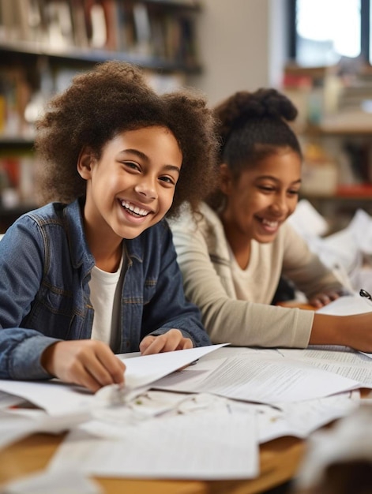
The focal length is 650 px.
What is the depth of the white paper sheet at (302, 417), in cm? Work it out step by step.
Edge pixels: (257, 419), (359, 401)
Real size ≈ 12.1 cm
Size in pixels = sqrt((359 - 257)^2 + (419 - 401)^2) = 104 px
Distance = focal length * real size / size in pixels = 650 * 12.1 / 104 = 75.6 cm
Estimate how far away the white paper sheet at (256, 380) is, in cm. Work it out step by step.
Edge pixels: (152, 385), (359, 387)
Real size ≈ 28.3 cm
Size in pixels = sqrt((359 - 152)^2 + (387 - 385)^2) = 207 px
Distance = focal length * real size / size in pixels = 650 * 28.3 / 207 = 88.9 cm
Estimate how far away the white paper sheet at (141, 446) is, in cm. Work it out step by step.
Edge pixels: (58, 448), (258, 448)
Real size ≈ 19.7 cm
Size in pixels = 258 - 58 = 200 px
Distance = focal length * real size / size in pixels = 650 * 19.7 / 200 = 64.0 cm
